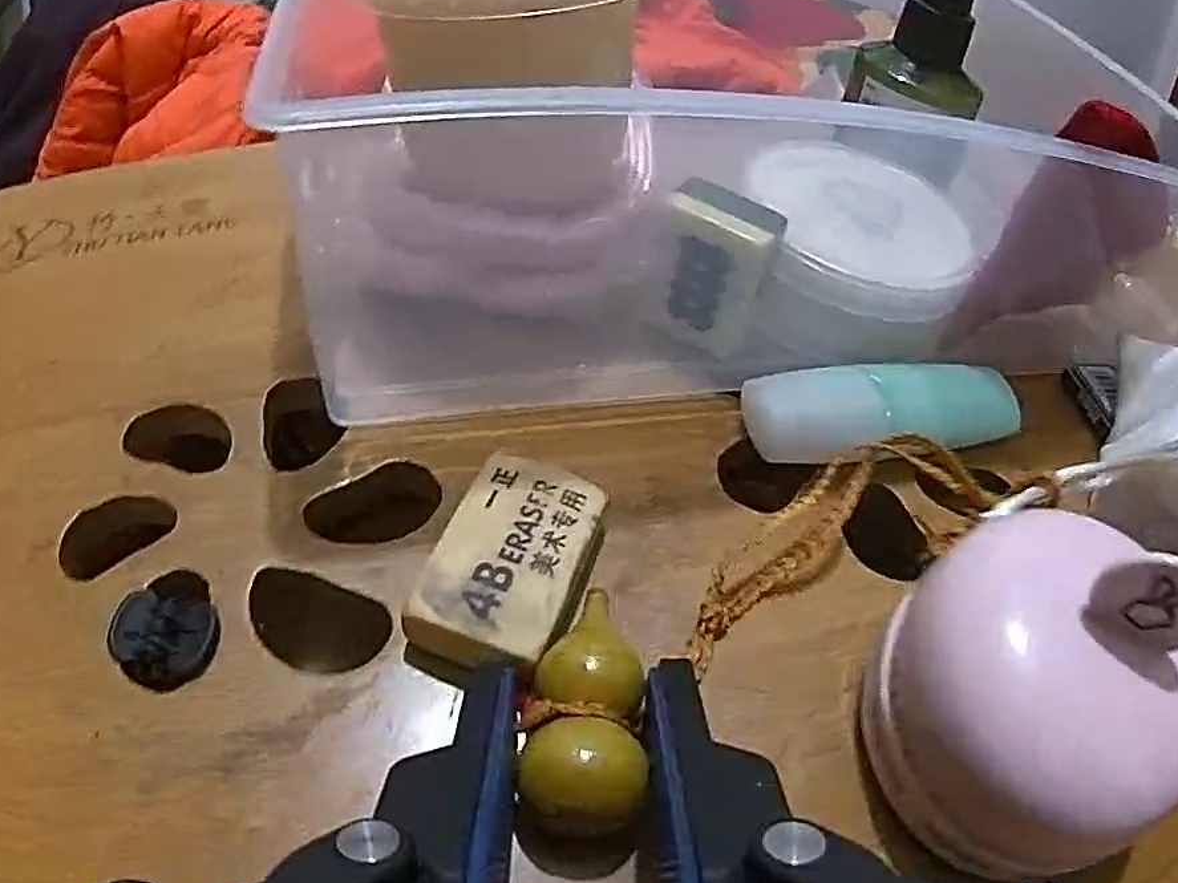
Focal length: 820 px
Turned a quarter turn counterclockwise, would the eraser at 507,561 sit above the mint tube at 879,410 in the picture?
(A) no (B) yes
A
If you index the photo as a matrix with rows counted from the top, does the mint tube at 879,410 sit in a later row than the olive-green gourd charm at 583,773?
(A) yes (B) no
B
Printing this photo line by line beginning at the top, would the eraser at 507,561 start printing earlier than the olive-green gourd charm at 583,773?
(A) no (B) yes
B
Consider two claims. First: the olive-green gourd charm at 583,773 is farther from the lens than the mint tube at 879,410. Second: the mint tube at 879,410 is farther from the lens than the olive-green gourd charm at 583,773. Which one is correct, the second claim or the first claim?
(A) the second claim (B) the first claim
A
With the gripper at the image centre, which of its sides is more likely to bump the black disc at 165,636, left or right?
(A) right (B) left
B
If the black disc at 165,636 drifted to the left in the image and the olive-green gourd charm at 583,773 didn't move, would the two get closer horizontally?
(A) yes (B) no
B
